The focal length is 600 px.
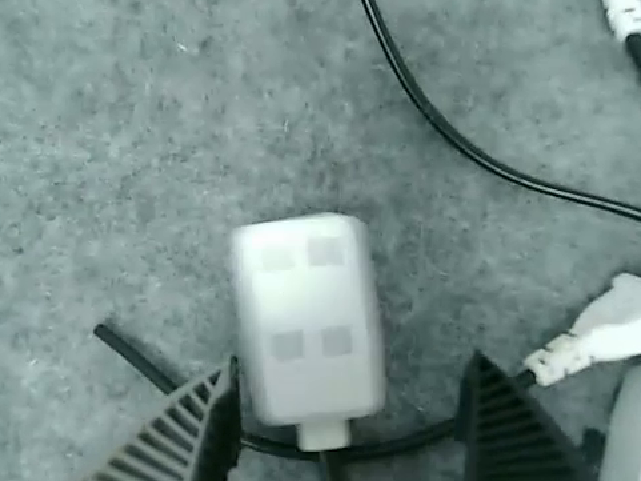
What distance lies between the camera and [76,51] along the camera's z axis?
0.592 feet

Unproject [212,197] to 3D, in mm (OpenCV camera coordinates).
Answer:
(-31, -12, 172)

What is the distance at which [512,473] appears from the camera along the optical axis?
0.089 m

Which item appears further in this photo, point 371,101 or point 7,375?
point 371,101

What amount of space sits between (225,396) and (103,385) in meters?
0.062

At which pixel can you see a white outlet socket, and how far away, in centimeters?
(307, 317), 14.0 centimeters

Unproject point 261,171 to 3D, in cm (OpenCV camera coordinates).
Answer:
(-1.7, -2.0, 17.5)

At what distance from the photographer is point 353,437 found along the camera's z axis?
159 millimetres

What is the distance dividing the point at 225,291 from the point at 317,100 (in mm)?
63

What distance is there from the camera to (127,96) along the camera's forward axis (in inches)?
7.01

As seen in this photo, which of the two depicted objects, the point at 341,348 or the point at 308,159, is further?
the point at 308,159

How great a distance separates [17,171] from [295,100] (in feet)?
0.269

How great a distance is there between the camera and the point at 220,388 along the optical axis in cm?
11.0

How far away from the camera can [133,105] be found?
17.7cm

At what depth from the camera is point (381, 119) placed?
18.2 cm

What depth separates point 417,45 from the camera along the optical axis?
0.189 meters

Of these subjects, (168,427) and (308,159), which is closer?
(168,427)
